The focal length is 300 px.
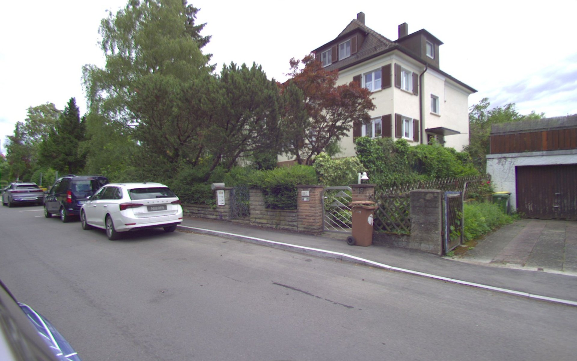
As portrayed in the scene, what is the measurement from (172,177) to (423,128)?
14.9m

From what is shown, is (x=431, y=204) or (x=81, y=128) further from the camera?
(x=81, y=128)

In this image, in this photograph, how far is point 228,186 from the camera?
36.7ft

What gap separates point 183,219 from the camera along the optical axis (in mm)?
8266

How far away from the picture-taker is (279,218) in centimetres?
849

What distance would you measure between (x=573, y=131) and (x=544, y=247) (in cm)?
682

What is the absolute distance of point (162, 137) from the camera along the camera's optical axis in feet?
43.2

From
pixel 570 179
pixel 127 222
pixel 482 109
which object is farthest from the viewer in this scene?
pixel 482 109

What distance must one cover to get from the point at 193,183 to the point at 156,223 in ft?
12.9

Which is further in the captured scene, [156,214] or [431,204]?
[156,214]

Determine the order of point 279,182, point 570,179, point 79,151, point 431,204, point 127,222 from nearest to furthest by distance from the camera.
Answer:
point 431,204
point 127,222
point 279,182
point 570,179
point 79,151

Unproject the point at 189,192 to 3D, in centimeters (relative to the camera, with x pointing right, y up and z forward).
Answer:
(-361, -49, 1145)

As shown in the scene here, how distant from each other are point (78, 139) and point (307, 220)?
1010 inches

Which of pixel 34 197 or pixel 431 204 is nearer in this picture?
pixel 431 204

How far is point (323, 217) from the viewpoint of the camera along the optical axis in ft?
25.7

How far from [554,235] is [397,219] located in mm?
4763

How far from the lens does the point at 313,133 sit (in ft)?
42.1

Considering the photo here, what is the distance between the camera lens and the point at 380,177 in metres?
10.7

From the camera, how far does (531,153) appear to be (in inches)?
443

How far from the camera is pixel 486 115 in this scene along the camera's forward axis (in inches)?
1599

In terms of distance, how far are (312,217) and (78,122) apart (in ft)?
82.8

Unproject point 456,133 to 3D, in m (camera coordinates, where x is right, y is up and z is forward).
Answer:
(11.10, 2.86, 19.31)

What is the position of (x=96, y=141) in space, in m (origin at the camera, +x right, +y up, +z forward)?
(-13.41, 2.63, 21.42)
